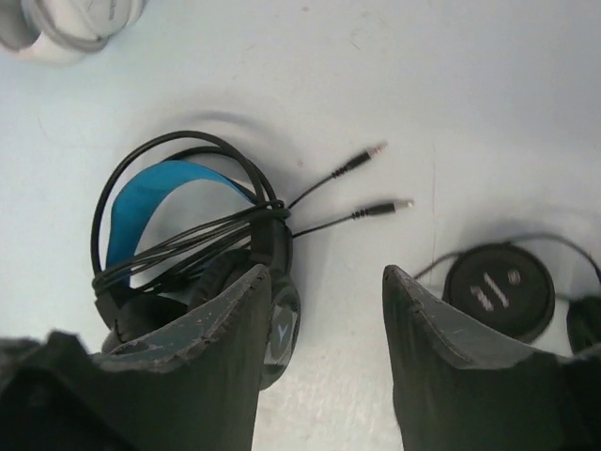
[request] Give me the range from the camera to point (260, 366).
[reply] 126 mm.
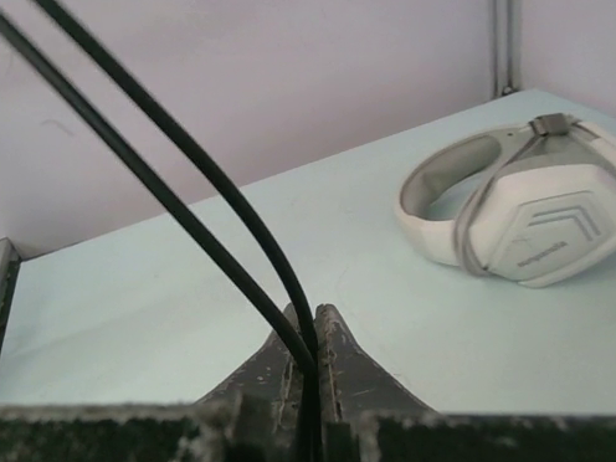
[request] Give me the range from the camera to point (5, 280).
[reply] 618 mm.
